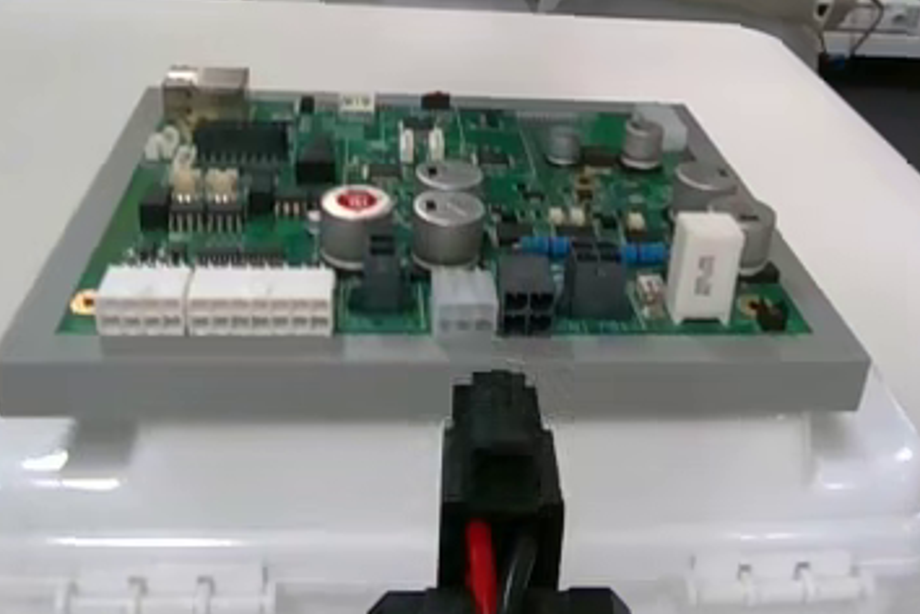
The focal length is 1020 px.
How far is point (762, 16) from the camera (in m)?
1.992
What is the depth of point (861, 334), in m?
0.526
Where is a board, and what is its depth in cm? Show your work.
Pixel: (427, 227)
Opposite edges: (50, 247), (791, 247)
Apparent span = 791 − 50 = 741 px
Physical span ≈ 19.6 cm
Depth = focal length × physical span / apparent span = 1020 × 19.6 / 741 = 27.0 cm
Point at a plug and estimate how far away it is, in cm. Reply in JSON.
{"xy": [505, 480], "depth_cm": 11.9}
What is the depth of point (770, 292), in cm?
26.4
